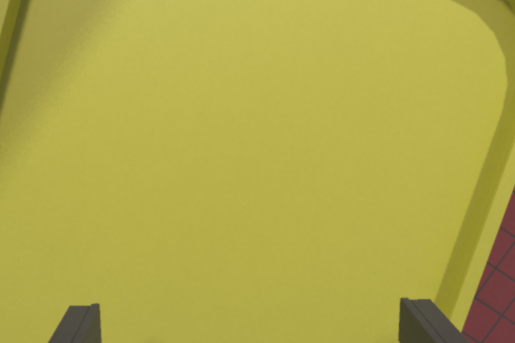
To reach the spot at <40, 270>, the hand has to go left.
The gripper's remaining advance to be level with the tray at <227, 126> is 5cm.
To grasp the spot at <330, 305>, the jaws have to slide right.
